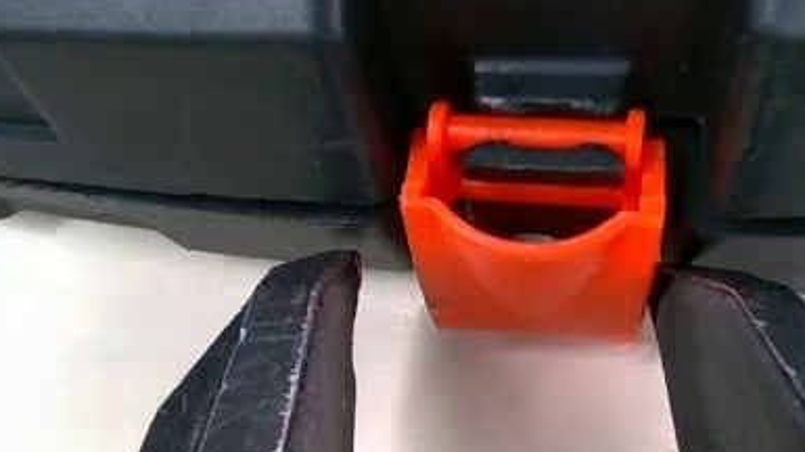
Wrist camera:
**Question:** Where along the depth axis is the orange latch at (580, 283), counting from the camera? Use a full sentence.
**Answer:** Looking through the camera, the orange latch at (580, 283) is about 9.3 centimetres away.

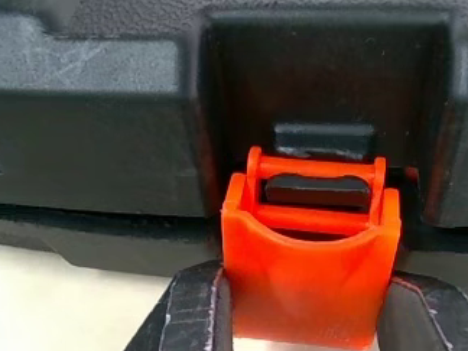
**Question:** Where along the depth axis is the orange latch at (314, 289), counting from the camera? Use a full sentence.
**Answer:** Looking through the camera, the orange latch at (314, 289) is about 9.2 centimetres away.

